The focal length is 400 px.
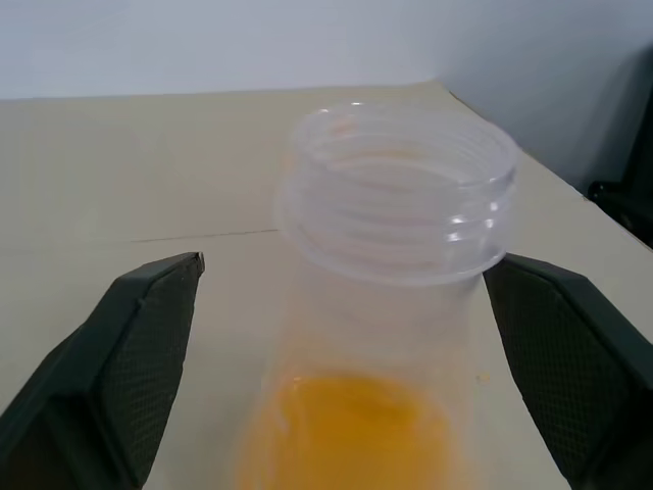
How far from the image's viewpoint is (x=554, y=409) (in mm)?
71

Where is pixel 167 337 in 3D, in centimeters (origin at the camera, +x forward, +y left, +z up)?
(7.7, 2.9, -1.8)

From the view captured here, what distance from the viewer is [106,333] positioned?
0.061 meters

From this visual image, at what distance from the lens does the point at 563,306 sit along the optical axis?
6.9cm

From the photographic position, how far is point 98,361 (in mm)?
57

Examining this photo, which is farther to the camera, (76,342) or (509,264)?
(509,264)

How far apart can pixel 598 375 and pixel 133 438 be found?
7.4 cm

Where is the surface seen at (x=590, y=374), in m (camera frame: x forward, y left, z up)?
(0.063, -0.043, -0.021)

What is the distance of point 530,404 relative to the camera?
0.259ft

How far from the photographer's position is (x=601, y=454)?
0.204ft

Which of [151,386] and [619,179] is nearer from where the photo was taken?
[151,386]

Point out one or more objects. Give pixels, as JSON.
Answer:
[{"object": "flask", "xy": [393, 307]}]

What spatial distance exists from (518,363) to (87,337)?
0.264 feet

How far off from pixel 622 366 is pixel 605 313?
0.036 ft

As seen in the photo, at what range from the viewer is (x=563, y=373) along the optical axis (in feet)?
0.227

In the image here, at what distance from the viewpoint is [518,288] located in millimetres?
83

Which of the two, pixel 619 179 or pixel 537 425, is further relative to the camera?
pixel 619 179

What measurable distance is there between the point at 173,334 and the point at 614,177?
1.029 meters
